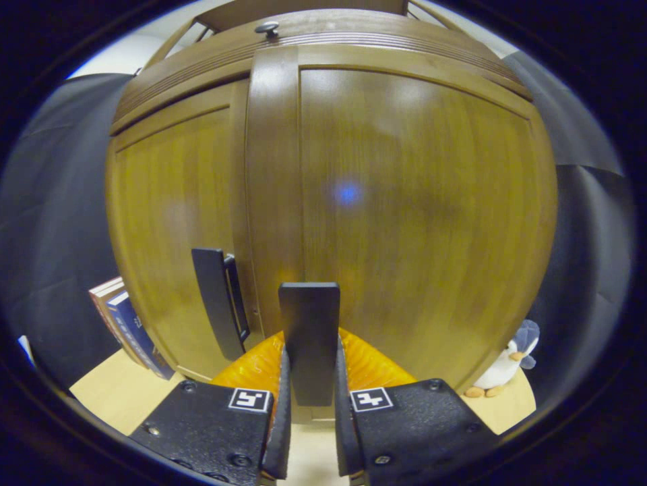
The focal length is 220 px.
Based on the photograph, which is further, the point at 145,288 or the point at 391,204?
the point at 145,288

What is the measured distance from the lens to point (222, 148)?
160 mm

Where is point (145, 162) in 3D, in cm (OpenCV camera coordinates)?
(-20.8, -11.1, 17.1)

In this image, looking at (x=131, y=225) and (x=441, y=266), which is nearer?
(x=441, y=266)

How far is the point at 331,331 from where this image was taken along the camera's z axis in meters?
0.114

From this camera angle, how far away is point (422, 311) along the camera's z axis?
0.561 feet

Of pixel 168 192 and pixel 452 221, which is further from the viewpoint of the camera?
pixel 168 192

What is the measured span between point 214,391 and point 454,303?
19.6cm

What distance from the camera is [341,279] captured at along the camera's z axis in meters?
0.172

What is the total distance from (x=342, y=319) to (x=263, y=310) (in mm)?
75

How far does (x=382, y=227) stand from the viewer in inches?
6.18

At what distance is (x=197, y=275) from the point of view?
6.15 inches

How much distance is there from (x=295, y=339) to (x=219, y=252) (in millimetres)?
90

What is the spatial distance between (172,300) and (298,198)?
0.761 feet

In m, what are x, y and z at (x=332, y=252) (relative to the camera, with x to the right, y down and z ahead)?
(0.007, 0.008, 0.168)

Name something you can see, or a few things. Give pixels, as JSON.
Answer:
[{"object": "plush penguin", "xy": [505, 368]}]

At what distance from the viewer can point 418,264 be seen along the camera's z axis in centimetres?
16.0

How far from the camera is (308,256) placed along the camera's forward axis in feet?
0.560
